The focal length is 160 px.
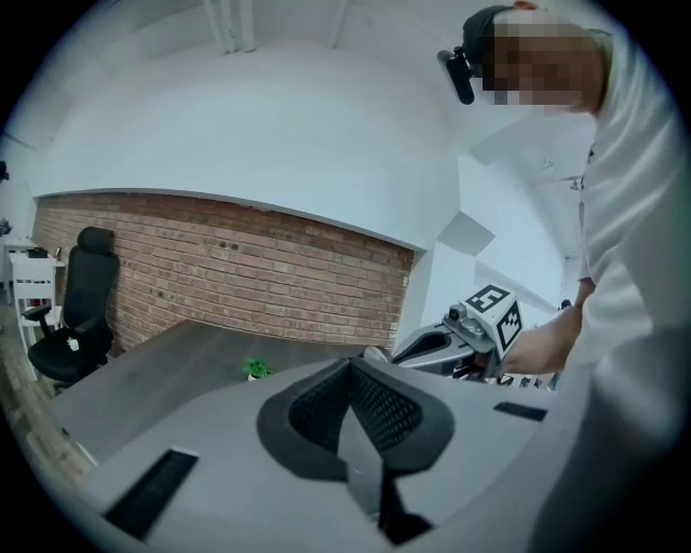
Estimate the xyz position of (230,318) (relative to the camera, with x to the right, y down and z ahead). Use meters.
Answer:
(-0.645, 0.227, 0.791)

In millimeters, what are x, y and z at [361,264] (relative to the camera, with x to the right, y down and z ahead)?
(94, -82, 969)

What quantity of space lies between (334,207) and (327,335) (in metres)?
0.714

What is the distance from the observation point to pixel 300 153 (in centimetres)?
70.8

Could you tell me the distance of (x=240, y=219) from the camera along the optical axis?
0.778 meters

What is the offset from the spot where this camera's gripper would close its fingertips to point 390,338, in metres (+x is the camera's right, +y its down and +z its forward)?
(0.298, 0.364, 0.944)

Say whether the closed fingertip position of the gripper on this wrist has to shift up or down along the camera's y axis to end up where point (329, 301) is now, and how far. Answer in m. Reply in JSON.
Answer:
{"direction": "down", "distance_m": 0.087}

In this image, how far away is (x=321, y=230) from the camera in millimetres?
895

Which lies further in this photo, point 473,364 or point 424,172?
point 424,172

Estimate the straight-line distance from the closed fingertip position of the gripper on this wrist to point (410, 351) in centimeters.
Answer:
14.0

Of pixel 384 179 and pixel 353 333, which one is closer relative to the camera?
pixel 384 179

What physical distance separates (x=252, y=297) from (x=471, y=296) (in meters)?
0.934

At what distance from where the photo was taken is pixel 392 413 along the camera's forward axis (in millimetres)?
63

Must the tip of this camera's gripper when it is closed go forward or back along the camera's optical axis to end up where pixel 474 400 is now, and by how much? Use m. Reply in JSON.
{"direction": "back", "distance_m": 0.066}

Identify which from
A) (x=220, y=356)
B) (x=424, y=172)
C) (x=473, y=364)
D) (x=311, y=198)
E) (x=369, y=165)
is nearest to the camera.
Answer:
(x=473, y=364)

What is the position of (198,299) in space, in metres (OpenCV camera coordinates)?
(-0.838, 0.125, 0.737)

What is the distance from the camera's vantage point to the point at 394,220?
857 mm

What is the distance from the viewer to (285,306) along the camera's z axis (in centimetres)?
86.9

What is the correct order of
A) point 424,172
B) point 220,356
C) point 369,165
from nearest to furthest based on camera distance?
1. point 220,356
2. point 369,165
3. point 424,172

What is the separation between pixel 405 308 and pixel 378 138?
3.598ft

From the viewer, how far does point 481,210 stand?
76.3 centimetres

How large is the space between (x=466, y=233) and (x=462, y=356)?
953 millimetres

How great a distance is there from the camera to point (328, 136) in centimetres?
73.6

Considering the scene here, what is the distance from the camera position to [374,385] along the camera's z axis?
3.11 inches

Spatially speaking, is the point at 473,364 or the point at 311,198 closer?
the point at 473,364

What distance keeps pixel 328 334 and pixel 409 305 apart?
541 millimetres

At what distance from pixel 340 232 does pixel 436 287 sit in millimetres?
652
